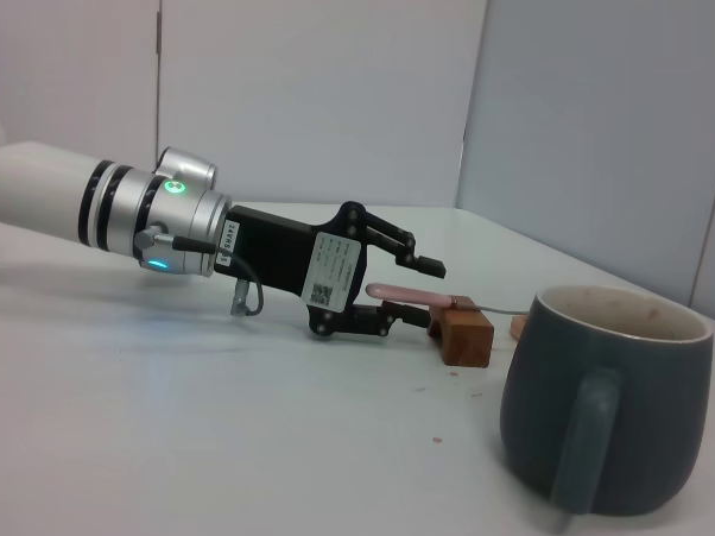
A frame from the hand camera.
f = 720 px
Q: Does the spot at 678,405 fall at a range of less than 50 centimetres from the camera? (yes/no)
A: Yes
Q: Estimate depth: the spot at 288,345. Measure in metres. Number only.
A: 0.479
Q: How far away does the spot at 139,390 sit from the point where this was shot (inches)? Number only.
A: 15.5
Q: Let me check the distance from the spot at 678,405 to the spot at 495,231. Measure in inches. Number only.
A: 23.8
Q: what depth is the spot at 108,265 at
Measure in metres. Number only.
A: 0.594
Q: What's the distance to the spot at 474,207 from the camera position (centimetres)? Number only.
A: 98.4
